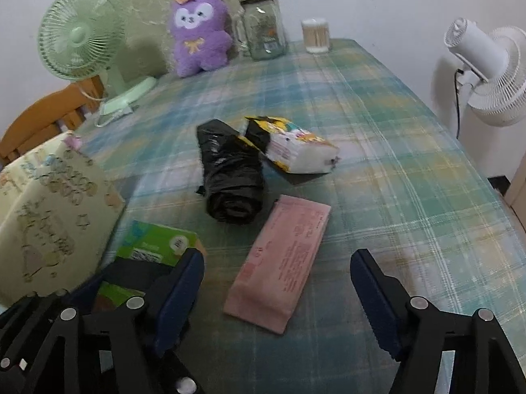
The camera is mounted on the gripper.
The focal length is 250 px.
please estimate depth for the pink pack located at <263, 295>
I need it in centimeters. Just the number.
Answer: 13.7
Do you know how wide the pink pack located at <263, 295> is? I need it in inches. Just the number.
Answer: 1.6
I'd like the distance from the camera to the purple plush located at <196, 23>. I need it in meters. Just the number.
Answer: 0.432
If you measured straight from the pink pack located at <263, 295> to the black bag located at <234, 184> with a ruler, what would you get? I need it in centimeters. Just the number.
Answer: 7.8
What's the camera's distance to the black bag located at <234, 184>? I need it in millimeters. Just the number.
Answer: 172
